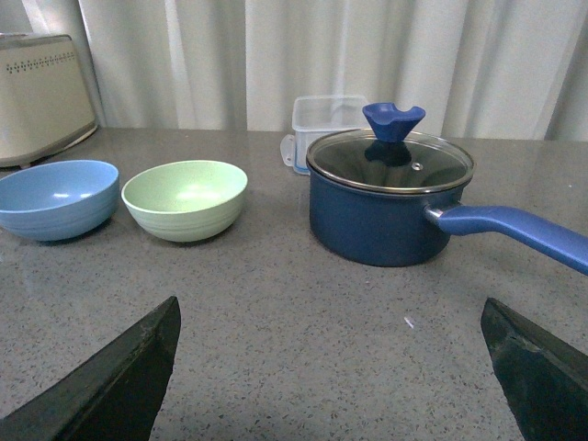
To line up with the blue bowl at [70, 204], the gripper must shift left.
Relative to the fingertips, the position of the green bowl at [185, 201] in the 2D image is higher.
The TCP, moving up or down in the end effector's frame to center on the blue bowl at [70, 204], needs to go 9 cm down.
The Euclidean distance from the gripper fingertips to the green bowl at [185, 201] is 38 cm.
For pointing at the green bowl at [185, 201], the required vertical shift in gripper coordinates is down.
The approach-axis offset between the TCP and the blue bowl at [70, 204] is 25 cm.
